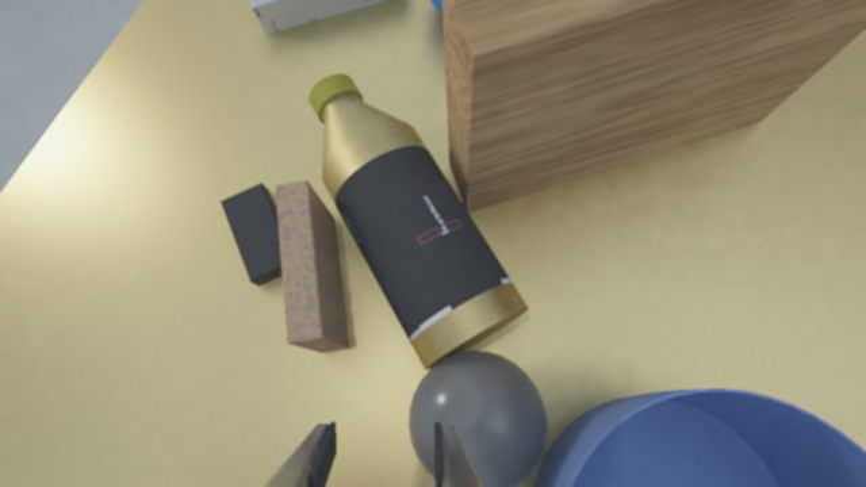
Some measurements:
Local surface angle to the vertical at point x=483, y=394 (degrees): 67
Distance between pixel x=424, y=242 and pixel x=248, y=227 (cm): 12
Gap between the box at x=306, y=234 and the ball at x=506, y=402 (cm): 5
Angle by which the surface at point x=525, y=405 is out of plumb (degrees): 47
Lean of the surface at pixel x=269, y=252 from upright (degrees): 90
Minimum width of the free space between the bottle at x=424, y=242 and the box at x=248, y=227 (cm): 4
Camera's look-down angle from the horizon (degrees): 73
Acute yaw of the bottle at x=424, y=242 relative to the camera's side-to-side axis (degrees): 60
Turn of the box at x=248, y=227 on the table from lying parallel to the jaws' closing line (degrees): 64
